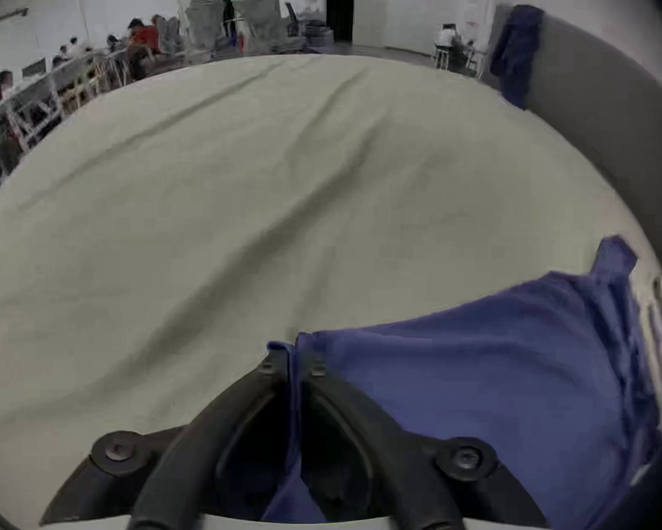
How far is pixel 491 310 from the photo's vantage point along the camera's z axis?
179 millimetres

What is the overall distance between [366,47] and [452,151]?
718.5 centimetres

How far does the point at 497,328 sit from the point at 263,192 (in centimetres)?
24.1

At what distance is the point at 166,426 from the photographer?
0.332ft

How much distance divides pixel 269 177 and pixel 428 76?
0.84 metres

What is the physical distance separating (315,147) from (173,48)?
462.5 centimetres

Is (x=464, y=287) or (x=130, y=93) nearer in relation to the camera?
(x=464, y=287)

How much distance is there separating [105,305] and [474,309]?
287 millimetres

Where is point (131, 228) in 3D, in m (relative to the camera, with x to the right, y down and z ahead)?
(-0.181, -0.031, 0.172)

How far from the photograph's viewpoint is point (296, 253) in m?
0.18

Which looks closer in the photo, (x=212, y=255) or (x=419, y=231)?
(x=212, y=255)

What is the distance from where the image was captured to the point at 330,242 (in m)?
0.19

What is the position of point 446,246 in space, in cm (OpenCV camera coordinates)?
(10.4, -1.5, 20.5)

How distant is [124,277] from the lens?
145 mm

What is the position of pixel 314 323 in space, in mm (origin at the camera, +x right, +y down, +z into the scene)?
(-10, 37, 154)

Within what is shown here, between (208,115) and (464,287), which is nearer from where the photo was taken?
(464,287)

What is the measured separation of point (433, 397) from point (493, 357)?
64 millimetres

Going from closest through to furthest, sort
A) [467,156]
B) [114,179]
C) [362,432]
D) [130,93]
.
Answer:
[362,432]
[114,179]
[467,156]
[130,93]

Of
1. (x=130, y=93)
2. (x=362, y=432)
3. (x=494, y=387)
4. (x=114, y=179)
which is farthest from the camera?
(x=130, y=93)

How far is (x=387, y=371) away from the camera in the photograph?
0.505ft

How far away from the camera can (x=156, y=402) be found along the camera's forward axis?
10.7cm

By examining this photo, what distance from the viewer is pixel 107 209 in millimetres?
181

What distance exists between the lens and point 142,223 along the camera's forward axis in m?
0.18
